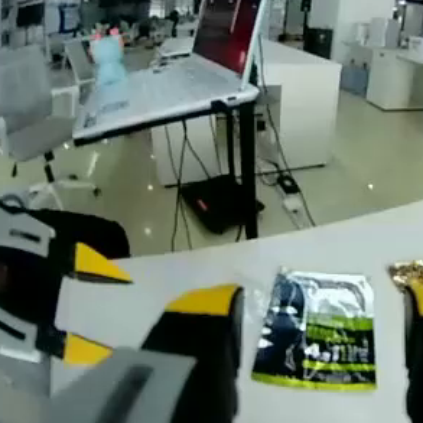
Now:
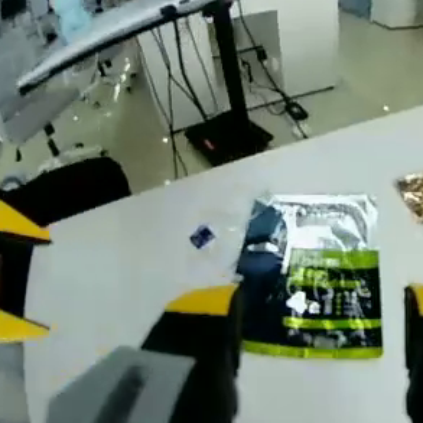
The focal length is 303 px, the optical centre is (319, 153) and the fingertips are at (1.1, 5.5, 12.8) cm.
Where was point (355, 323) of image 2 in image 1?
[356, 367]
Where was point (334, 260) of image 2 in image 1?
[340, 323]
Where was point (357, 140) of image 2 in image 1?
[360, 230]
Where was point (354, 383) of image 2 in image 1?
[354, 411]
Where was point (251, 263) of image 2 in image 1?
[278, 321]
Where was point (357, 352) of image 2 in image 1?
[357, 386]
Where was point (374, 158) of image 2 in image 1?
[372, 246]
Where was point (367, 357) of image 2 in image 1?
[365, 389]
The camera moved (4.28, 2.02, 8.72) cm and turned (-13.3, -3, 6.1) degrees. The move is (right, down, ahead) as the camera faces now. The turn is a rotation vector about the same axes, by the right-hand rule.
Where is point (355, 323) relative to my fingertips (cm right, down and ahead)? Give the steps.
In image 1: (356, 367)
Lens distortion: too large to triangulate
Estimated depth ≈ 19.3 cm
Right of the camera ≈ 2.6 cm
Down from the camera ≈ 12.3 cm
From the fingertips = (right, down, depth) - fingertips = (2.6, 12.3, 19.3) - (1.1, 5.5, 12.8) = (1.5, 6.8, 6.5) cm
Between the fingers? no
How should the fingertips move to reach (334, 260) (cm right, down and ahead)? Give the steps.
In image 1: (340, 323)
Lens distortion: too large to triangulate
Estimated depth ≈ 23.9 cm
Right of the camera ≈ 1.2 cm
Down from the camera ≈ 8.8 cm
From the fingertips = (right, down, depth) - fingertips = (1.2, 8.8, 23.9) - (1.1, 5.5, 12.8) = (0.1, 3.3, 11.1) cm
Between the fingers? no
